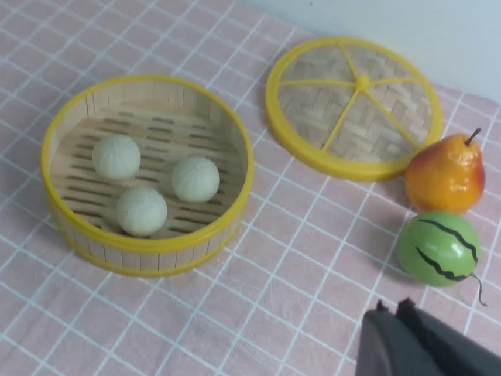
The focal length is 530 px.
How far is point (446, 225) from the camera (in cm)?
51.1
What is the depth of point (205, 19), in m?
0.753
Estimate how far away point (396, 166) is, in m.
0.616
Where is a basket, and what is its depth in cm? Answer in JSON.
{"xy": [153, 107], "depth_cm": 62.9}
